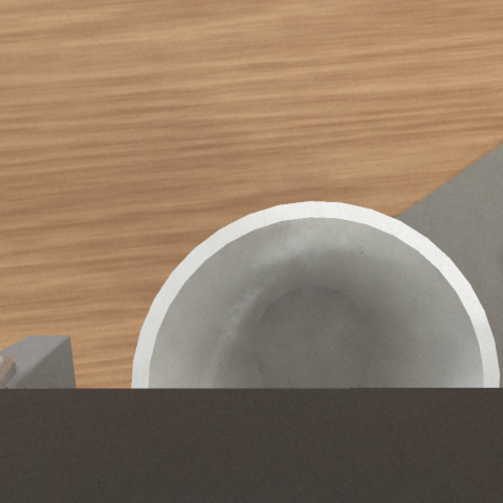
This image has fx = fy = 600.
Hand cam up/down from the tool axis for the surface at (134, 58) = up
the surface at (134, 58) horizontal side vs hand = left
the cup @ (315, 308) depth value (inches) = 8
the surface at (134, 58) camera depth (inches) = 9
